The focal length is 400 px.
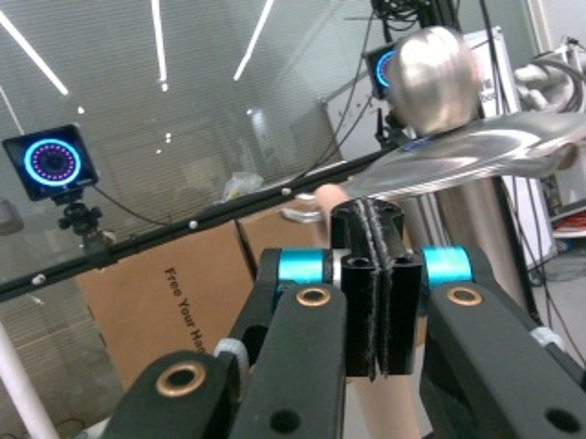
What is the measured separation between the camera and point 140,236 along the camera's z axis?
0.97m

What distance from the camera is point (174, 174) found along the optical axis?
251.1cm

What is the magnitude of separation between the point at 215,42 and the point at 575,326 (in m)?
2.54

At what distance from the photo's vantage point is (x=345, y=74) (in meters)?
2.81

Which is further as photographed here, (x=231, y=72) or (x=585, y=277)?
(x=231, y=72)

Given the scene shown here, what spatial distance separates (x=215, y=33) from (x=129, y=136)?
2.791 feet

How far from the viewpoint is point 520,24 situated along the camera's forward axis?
2984 mm

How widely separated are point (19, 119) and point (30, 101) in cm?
11.6

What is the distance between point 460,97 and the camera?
0.427ft

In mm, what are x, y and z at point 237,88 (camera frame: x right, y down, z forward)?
(-358, -854, 2622)

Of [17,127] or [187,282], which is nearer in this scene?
[187,282]

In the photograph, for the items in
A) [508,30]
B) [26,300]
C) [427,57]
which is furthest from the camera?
[508,30]

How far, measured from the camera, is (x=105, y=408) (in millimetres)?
2354

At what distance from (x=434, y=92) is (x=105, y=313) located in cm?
170.4

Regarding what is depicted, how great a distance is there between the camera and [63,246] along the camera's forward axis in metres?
2.37

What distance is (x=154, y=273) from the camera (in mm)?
1645

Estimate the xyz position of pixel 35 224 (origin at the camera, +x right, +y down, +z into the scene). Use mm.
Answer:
(-1445, 26, 2341)

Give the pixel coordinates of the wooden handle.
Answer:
(328, 196)
